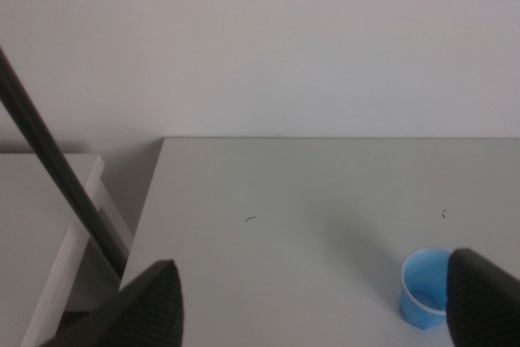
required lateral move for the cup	Right.
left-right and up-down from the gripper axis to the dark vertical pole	Left by 22.2 cm, up by 0.3 cm.
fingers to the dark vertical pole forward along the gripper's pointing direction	23.0 cm.
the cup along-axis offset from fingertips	29.6 cm.
